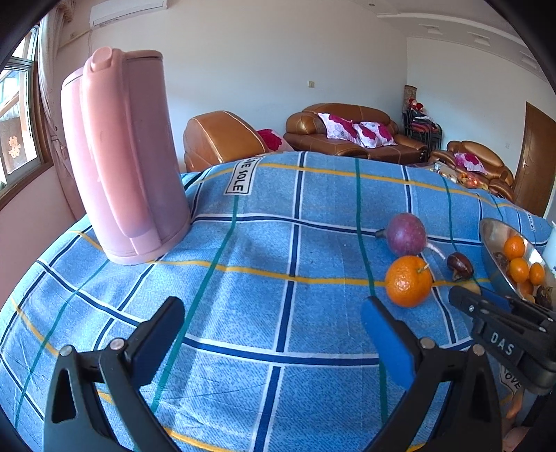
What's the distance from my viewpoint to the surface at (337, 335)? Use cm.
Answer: Close to 14.6 cm.
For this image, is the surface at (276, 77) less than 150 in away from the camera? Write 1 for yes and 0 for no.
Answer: 1
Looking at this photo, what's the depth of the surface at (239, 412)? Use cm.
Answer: 10.0 cm or so.
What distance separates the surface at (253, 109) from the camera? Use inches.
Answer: Around 82.2 in.
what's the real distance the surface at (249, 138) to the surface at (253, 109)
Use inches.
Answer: My estimate is 54.2 in.
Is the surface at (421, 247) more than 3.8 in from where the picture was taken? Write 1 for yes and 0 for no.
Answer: 1
